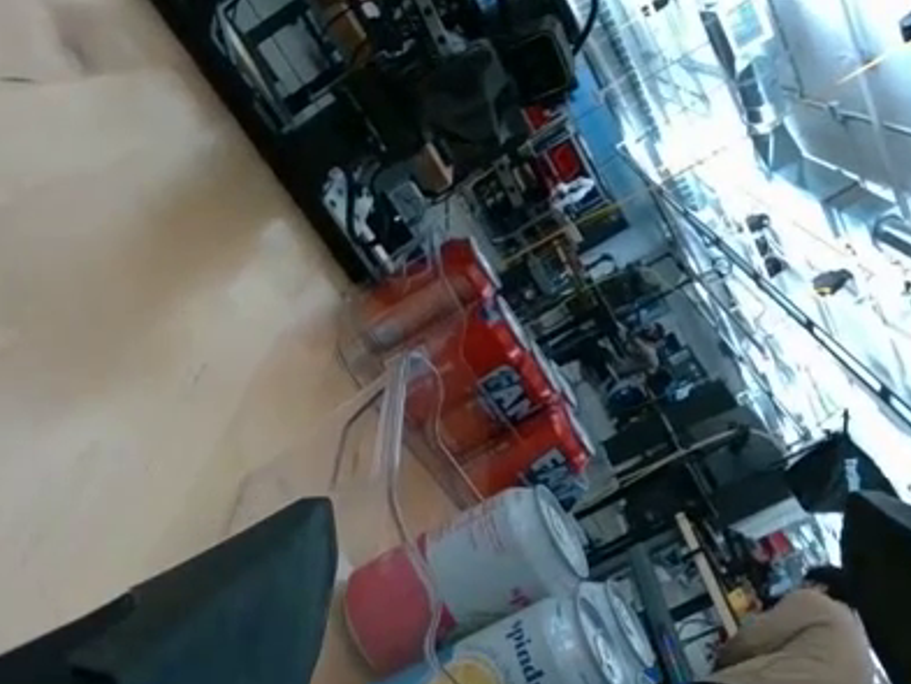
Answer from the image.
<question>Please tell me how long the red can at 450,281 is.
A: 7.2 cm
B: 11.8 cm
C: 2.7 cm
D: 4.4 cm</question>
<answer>B</answer>
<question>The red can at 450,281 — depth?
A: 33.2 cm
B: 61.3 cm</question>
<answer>B</answer>
